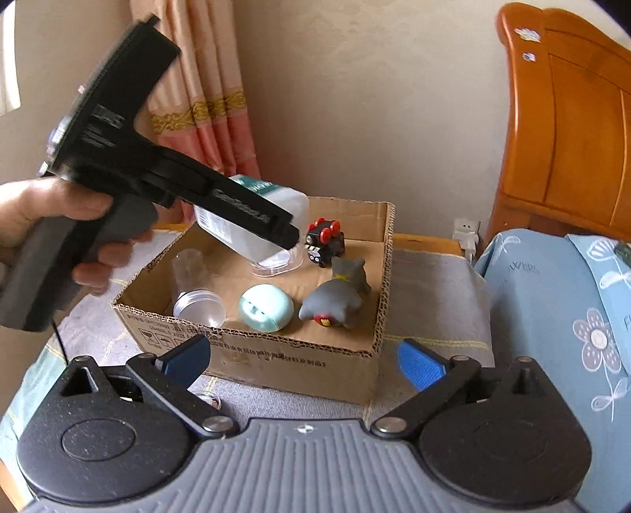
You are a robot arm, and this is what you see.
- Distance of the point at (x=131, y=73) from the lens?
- approx. 9.2 cm
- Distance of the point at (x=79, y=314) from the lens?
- approx. 34.2 cm
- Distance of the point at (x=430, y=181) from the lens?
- approx. 82.5 cm
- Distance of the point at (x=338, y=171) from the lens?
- approx. 92.0 cm
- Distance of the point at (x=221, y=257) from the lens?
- approx. 40.3 cm
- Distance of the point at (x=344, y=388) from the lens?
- approx. 21.9 cm
